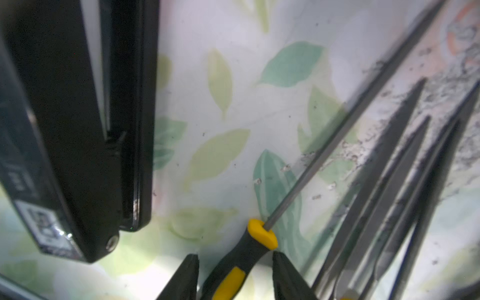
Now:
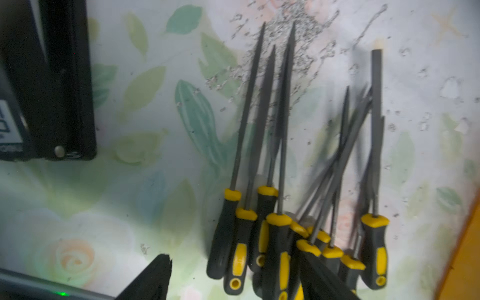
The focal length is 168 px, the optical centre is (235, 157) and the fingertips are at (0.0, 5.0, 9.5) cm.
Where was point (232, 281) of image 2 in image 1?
out of view
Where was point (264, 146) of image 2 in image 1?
[366, 255]
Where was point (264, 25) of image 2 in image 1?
[421, 82]
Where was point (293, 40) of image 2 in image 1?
[469, 110]
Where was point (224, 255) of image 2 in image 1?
out of view
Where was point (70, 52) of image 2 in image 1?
[134, 107]
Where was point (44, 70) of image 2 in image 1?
[101, 146]
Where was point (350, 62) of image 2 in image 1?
out of view
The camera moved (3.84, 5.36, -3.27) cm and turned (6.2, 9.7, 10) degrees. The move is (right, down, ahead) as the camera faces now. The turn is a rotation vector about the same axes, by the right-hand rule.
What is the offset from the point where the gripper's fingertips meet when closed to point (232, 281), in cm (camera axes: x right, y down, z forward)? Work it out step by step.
In image 1: out of view, so can't triangulate
Depth by eye ≈ 12.3 cm
Right of the camera ≈ -0.2 cm
Down from the camera ≈ 8.5 cm
Offset = (right, down, depth) - fingertips = (-0.2, 8.5, 12.3) - (0.0, 5.0, 9.5) = (-0.2, 3.5, 2.8) cm
Would closing now pinch that exact spot? no
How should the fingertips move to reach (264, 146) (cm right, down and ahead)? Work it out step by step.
In image 1: (366, 255)
Lens distortion: small
Without the rotation = (366, 255) rotated by (-6.2, -9.7, -10) degrees = (346, 246)
Parallax in y = 246 - 146 = 100 px
Pixels from centre = 246 - 157 = 89 px
Depth = (focal length · move down - pixels from centre · move ahead) / parallax = (168 · 5.36 - 89 · (-3.27)) / 100 = (900.48 - (-291.03)) / 100 = 1191.51 / 100 = 11.9 cm
Right of the camera = (x - centre x) · depth / focal length = (264 - 235) · 11.9 / 168 = 2.1 cm
Down from the camera = (y - centre y) · depth / focal length = (146 - 157) · 11.9 / 168 = -0.8 cm
Offset = (right, down, depth) - fingertips = (2.1, -0.8, 11.9) - (0.0, 5.0, 9.5) = (2.1, -5.8, 2.4) cm
Would closing now pinch that exact spot? no
